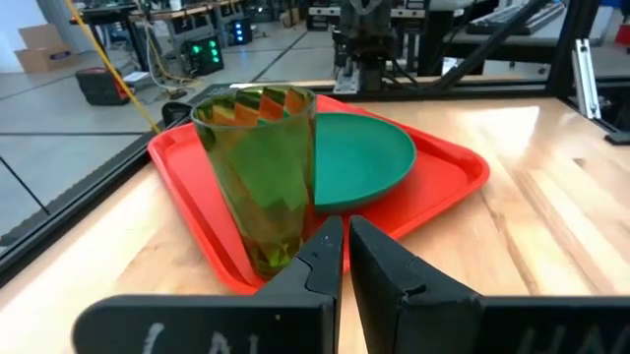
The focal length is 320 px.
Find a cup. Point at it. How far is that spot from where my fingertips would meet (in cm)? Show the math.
Where the fingertips would meet: pixel (347, 235), depth ≈ 11.0 cm
Cup: pixel (259, 114), depth ≈ 27.0 cm
Ahead = object depth - fingertip depth = 27.0 - 11.0 = 16.0 cm
Right of the fingertips ≈ -5.9 cm
Down from the fingertips ≈ -7.5 cm
Straight-line distance = √(ahead² + right² + down²) = √(16.0² + (-5.9)² + (-7.5)²) = 18.6 cm
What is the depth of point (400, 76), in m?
0.695
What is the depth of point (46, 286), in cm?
30.7
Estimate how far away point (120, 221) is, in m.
0.388
